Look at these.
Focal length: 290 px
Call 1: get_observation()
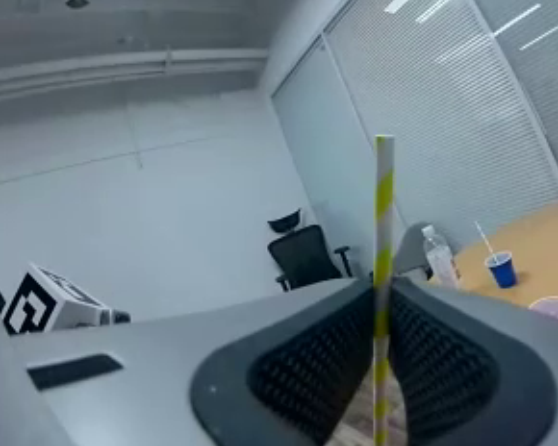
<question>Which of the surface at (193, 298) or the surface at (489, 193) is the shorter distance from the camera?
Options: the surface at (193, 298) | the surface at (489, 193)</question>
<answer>the surface at (489, 193)</answer>
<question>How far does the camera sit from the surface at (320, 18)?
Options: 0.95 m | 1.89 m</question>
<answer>1.89 m</answer>
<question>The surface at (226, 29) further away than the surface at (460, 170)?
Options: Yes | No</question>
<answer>Yes</answer>
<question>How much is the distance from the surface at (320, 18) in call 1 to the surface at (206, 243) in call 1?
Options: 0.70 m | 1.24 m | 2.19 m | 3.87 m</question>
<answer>2.19 m</answer>
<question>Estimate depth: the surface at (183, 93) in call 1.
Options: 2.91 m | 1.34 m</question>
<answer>2.91 m</answer>
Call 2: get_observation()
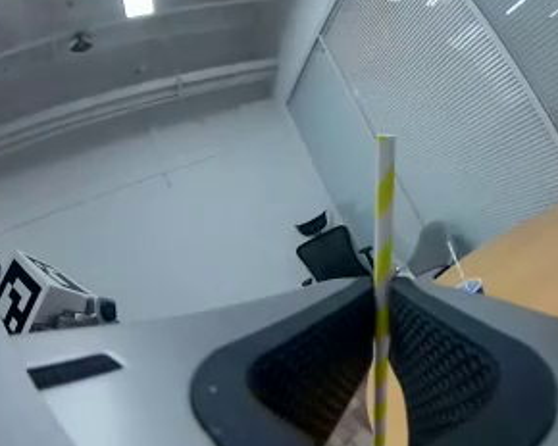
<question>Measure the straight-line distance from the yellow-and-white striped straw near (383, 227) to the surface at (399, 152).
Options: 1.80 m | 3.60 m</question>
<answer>1.80 m</answer>
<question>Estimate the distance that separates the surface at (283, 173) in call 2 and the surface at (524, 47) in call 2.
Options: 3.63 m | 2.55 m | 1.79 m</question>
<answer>2.55 m</answer>
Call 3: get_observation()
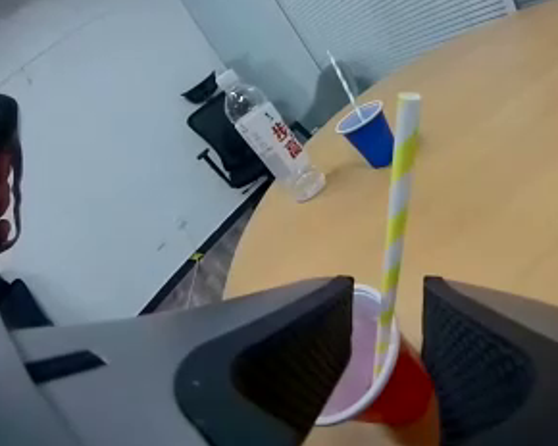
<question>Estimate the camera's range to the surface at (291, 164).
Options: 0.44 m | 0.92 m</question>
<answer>0.44 m</answer>
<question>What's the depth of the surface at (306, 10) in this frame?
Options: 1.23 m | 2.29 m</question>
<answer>1.23 m</answer>
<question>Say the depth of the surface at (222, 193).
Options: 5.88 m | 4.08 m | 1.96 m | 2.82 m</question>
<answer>2.82 m</answer>
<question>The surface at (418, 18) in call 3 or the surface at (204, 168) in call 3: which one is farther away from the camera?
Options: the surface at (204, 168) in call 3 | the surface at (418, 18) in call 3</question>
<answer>the surface at (204, 168) in call 3</answer>
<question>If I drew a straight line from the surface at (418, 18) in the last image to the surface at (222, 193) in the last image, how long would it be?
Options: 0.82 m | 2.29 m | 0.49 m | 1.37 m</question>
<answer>2.29 m</answer>
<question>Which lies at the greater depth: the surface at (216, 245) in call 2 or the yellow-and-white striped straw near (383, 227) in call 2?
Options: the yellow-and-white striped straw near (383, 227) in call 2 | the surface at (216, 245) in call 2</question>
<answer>the surface at (216, 245) in call 2</answer>
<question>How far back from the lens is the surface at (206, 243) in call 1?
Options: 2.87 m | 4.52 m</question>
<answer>2.87 m</answer>
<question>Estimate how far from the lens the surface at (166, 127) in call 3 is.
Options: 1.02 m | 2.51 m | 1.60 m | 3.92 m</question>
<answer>2.51 m</answer>
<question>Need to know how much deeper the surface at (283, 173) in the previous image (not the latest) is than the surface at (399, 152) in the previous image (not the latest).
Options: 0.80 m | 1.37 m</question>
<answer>1.37 m</answer>
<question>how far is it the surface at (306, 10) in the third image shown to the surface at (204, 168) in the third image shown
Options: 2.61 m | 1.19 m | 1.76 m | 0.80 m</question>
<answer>1.76 m</answer>
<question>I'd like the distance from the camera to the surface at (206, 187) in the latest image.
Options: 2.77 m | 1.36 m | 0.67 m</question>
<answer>2.77 m</answer>
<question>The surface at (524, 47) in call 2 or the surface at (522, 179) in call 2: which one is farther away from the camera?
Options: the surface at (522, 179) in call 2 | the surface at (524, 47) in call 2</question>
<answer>the surface at (522, 179) in call 2</answer>
